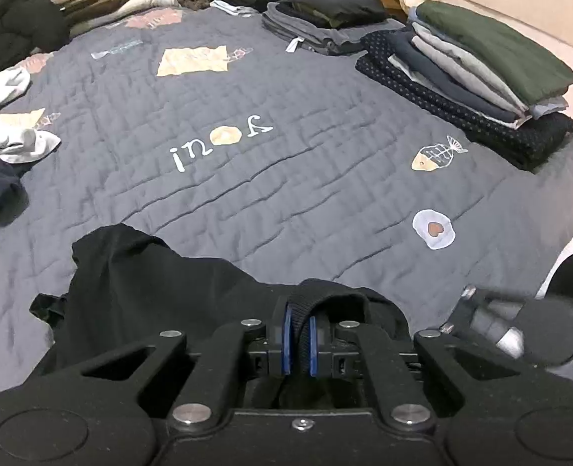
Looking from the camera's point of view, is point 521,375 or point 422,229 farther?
point 422,229

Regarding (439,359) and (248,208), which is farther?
(248,208)

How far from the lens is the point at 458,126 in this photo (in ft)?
2.137

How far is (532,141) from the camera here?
1.765ft

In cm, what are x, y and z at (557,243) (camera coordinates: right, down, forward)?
(42.4, 2.2, 47.4)

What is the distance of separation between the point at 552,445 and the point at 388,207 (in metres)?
0.493

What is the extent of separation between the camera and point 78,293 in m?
0.295

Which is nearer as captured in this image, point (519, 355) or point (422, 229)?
point (519, 355)

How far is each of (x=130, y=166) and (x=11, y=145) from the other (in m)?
0.254

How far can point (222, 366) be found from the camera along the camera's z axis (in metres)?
0.082

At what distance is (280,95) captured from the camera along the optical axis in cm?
73.7

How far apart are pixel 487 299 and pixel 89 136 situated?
71.3 cm

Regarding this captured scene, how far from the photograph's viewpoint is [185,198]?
0.528 meters

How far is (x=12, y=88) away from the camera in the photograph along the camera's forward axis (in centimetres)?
76.7

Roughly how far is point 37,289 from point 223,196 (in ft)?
0.975

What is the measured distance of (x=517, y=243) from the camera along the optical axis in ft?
1.551

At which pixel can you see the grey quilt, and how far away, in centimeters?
[292,165], 58.3 centimeters

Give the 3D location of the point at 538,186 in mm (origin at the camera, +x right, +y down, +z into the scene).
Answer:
(444, -78, 547)

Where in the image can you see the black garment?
(153, 285)
